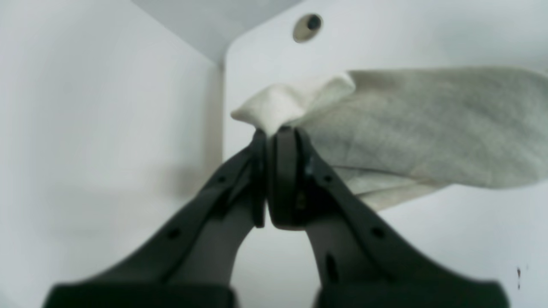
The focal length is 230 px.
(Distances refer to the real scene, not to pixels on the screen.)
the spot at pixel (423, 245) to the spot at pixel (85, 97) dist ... 615 mm
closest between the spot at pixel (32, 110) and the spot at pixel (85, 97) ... The spot at pixel (32, 110)
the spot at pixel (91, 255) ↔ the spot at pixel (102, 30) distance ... 443 mm
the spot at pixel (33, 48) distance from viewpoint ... 378 mm
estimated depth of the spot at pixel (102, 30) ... 468 mm
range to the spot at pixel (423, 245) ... 300 mm
